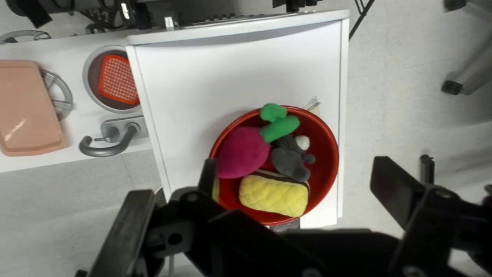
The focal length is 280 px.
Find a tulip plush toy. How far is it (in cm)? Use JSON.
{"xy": [244, 151], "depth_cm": 31.2}
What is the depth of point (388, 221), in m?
1.64
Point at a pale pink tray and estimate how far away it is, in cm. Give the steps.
Pixel: (29, 107)
Edge pixels: (33, 62), (33, 155)
Span in pixels = 155 - 62 = 93 px
Actual span ≈ 22.5 cm
Distance = focal length × actual span / span in pixels = 280 × 22.5 / 93 = 67.7 cm
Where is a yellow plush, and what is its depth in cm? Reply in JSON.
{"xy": [275, 196], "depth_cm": 33.4}
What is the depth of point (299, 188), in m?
0.33
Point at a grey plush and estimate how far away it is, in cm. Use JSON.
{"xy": [290, 163], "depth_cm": 33.2}
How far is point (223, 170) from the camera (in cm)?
32.1
